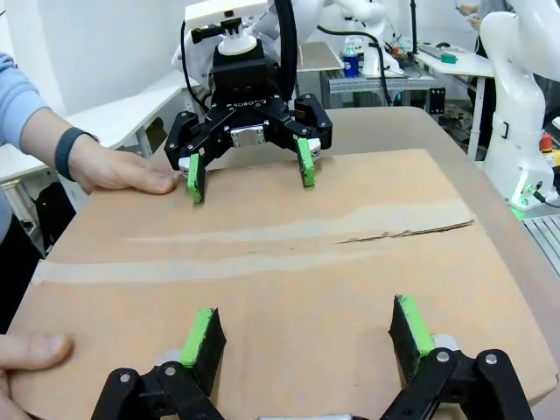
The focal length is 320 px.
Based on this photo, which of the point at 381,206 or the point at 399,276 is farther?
the point at 381,206

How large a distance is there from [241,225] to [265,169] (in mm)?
78

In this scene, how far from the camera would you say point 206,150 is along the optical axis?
28.0 centimetres

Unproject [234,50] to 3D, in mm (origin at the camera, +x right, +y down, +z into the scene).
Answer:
(-44, -157, 273)

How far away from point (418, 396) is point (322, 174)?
21.5cm

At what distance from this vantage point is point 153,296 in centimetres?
18.2

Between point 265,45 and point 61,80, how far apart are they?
152.8cm

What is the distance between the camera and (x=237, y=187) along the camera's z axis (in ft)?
0.89

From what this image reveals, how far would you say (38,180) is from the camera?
1805 mm

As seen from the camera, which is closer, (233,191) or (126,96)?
(233,191)

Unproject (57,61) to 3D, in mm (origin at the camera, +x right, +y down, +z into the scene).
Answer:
(-1122, -772, 1184)

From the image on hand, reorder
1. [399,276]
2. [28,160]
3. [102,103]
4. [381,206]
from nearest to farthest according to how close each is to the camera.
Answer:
[399,276] < [381,206] < [28,160] < [102,103]

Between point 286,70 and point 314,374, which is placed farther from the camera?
point 286,70

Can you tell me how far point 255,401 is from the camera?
0.12 metres

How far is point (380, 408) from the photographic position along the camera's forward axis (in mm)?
111

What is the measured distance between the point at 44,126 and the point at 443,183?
42.9 centimetres

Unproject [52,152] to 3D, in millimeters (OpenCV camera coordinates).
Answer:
(-261, -72, 295)

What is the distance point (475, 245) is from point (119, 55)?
88.09 inches

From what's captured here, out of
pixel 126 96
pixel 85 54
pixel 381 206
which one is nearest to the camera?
pixel 381 206

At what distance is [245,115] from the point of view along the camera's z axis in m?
0.29

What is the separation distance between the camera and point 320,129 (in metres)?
0.27

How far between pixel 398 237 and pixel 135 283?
6.91 inches

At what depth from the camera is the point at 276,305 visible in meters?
0.16
